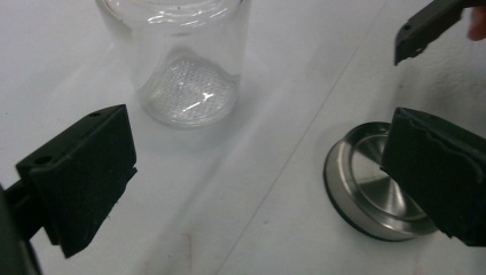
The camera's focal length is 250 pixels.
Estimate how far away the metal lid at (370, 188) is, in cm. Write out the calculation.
Real span ≈ 6.4 cm
Endpoints: (347, 135), (394, 239)
Span in pixels = sqrt((394 - 347)^2 + (239 - 135)^2) = 114 px
Distance from the camera = focal length * real span / span in pixels = 250 * 6.4 / 114 = 14.0 cm
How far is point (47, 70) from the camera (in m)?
0.19
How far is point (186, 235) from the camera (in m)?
0.14
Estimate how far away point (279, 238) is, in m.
0.14
